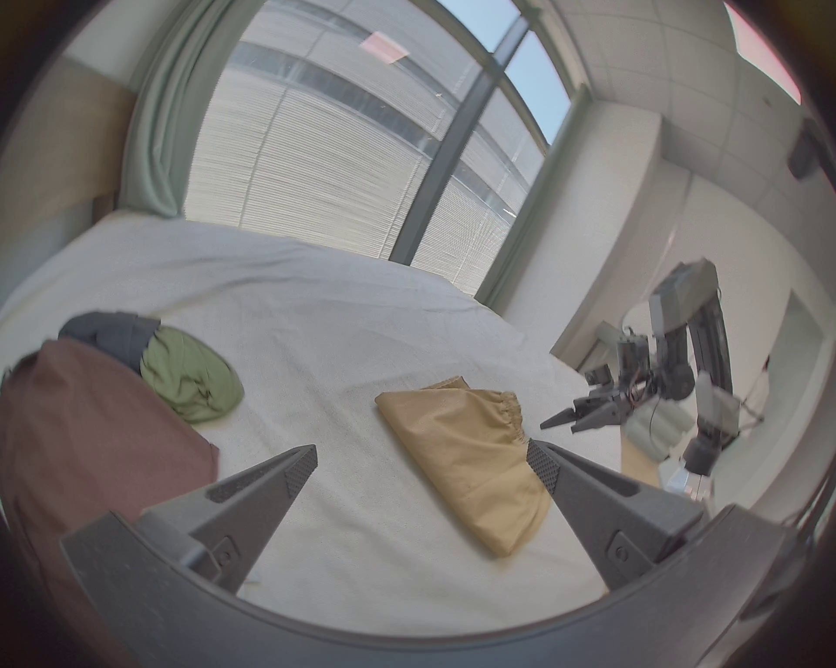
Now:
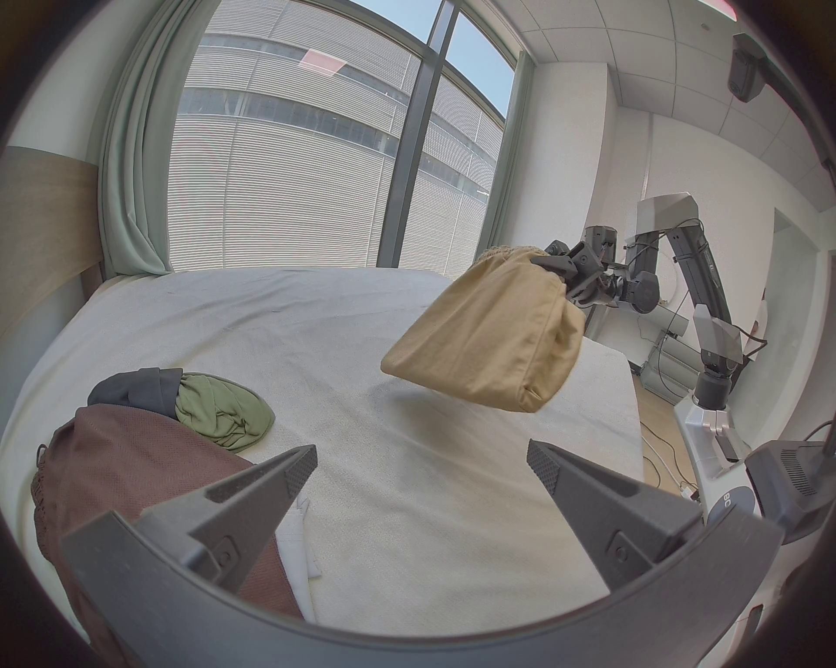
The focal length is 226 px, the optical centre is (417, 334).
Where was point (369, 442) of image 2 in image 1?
[340, 445]
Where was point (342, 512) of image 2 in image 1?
[294, 517]
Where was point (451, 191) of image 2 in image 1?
[478, 203]
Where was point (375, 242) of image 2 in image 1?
[393, 235]
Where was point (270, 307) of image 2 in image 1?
[270, 276]
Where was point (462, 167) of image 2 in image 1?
[495, 183]
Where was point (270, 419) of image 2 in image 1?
[237, 396]
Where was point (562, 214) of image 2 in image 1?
[583, 250]
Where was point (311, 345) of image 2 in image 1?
[302, 325]
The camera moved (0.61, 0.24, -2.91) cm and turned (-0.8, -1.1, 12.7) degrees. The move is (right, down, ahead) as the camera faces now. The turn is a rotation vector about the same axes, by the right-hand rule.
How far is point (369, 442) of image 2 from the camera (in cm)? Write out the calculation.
Match in image 1: (340, 445)
Lens distortion: too large to triangulate
Estimated depth ~ 27.2 cm
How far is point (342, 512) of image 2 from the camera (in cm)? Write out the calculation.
Match in image 1: (294, 517)
Lens distortion: too large to triangulate
Estimated depth ~ 18.5 cm
